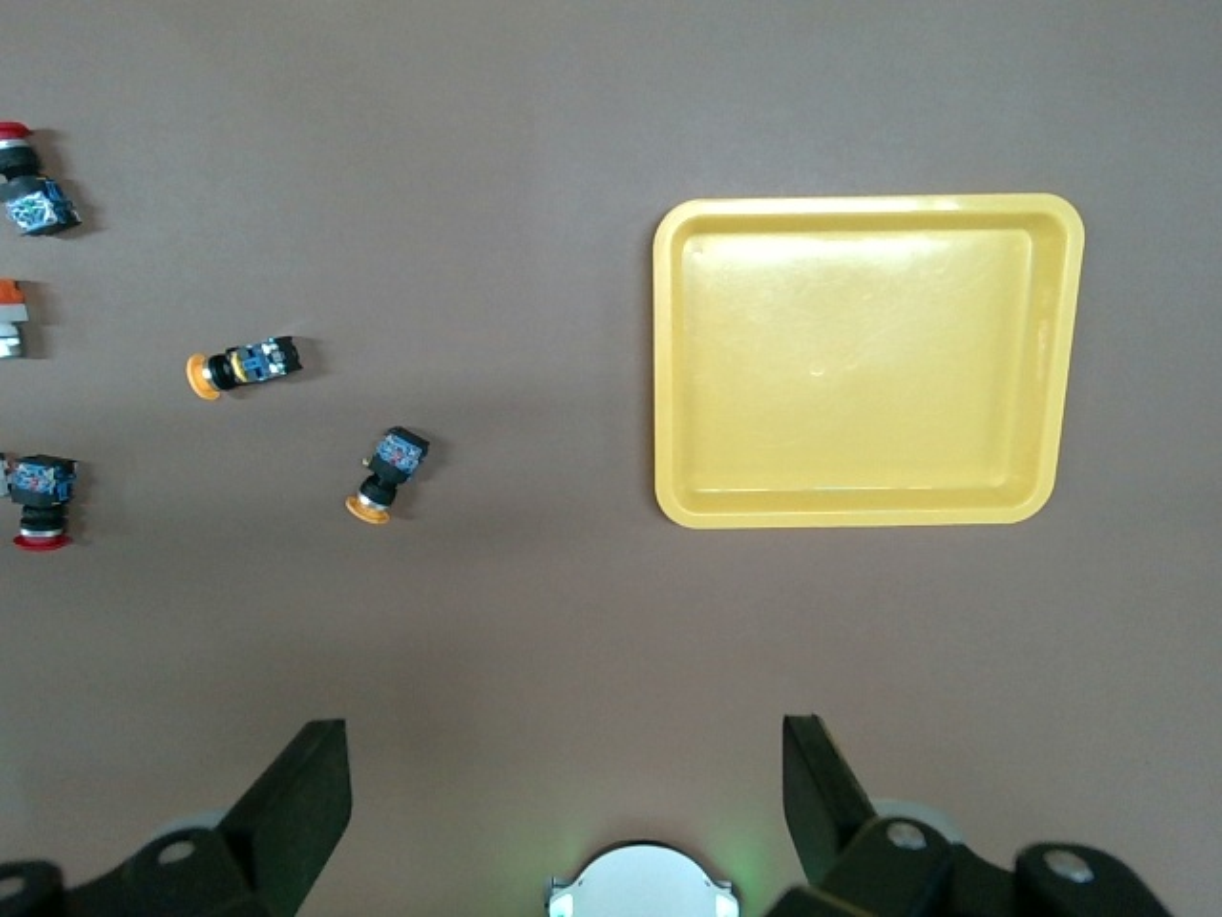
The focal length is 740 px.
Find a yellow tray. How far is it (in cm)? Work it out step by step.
Position in the image: (863, 352)
Edge pixels: (655, 365), (1067, 357)
Size in the image = sqrt((1067 - 655)^2 + (365 - 357)^2) = 412 px
Real size: about 33.7 cm
Distance = focal length * real size / size in the image = 740 * 33.7 / 412 = 60.5 cm
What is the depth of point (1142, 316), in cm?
60.8
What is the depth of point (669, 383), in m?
0.60
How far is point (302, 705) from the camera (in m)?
0.70
